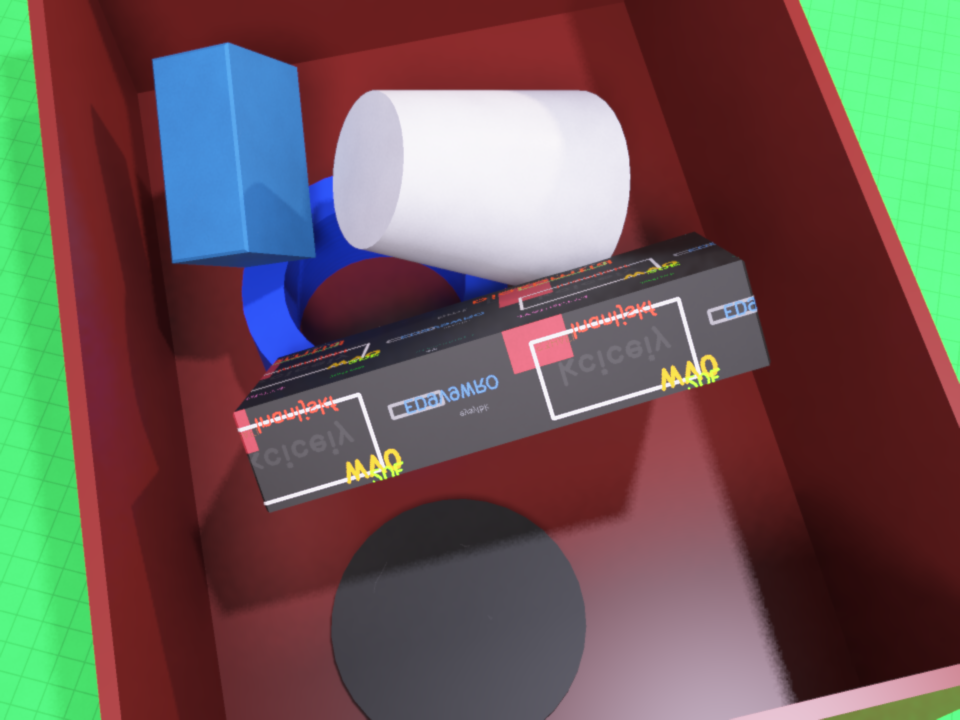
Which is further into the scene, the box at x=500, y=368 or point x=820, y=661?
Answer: point x=820, y=661
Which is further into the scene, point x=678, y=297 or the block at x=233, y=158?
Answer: block at x=233, y=158
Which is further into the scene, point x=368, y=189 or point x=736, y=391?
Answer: point x=736, y=391
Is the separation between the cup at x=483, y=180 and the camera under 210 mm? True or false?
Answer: False
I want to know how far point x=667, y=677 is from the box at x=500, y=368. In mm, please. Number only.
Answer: 178
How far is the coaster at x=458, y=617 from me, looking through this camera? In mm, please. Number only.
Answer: 511
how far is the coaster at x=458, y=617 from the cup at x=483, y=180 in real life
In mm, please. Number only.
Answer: 180
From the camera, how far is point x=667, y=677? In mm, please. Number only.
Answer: 504
